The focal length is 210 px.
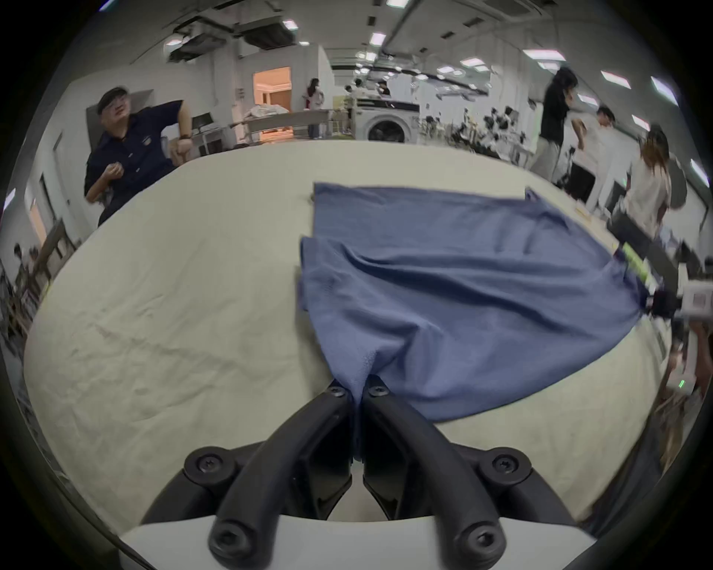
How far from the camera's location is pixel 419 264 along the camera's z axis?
0.695ft

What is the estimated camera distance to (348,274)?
188 millimetres

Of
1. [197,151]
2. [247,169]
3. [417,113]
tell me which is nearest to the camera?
[247,169]

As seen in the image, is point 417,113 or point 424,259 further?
point 417,113

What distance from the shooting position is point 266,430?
9.8 centimetres

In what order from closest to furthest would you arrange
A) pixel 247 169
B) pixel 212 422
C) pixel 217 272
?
pixel 212 422 → pixel 217 272 → pixel 247 169

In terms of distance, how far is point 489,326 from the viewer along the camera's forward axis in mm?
171

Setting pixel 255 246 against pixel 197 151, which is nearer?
pixel 255 246

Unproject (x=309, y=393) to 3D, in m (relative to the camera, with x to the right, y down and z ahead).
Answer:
(-0.029, 0.067, 0.117)

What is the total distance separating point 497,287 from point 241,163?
716mm

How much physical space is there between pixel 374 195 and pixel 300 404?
0.277 meters

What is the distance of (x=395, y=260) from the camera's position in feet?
0.687

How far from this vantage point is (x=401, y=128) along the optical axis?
5.201 ft

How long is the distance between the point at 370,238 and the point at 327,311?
0.353ft

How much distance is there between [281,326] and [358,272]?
3.48 inches

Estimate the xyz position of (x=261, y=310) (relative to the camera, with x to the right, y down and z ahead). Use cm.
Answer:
(-7.7, 2.0, 15.7)

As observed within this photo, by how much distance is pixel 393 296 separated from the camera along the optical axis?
189 millimetres

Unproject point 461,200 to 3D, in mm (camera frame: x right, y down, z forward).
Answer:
(172, -141, 303)

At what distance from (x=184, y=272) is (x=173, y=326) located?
0.247 feet

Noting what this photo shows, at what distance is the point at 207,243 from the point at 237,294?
0.373ft

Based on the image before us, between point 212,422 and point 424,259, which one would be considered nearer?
point 212,422

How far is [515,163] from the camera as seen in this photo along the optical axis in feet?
11.564

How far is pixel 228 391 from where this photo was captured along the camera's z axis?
0.363 ft
